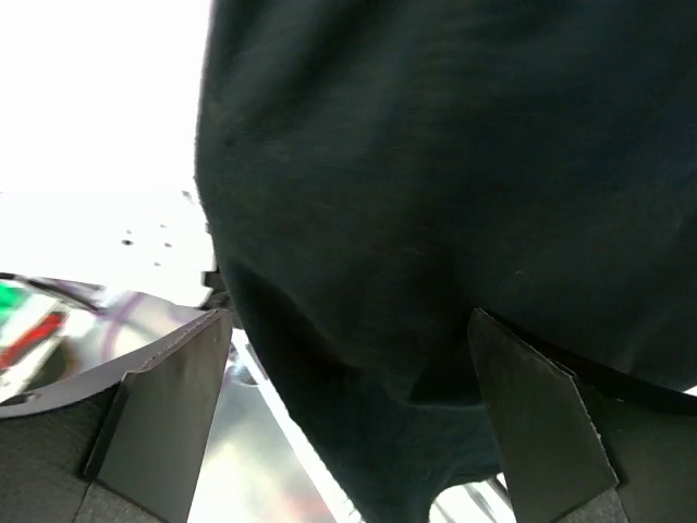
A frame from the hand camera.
Tell me the distance from the viewpoint to the black fabric @ (436, 163). Answer: Approximately 12.1 centimetres.
Let me check the distance from the black fabric @ (436, 163) to the surface at (173, 501). Answer: The distance is about 11.1 centimetres.
What's the depth of the surface at (40, 304) in this frame? Answer: 71.5 centimetres from the camera.
What's the range from the camera to the surface at (539, 454)? Answer: Its depth is about 9.4 centimetres.
How much more remote from the camera is the surface at (50, 363) than the surface at (173, 501)? Answer: Roughly 53.3 centimetres farther from the camera.
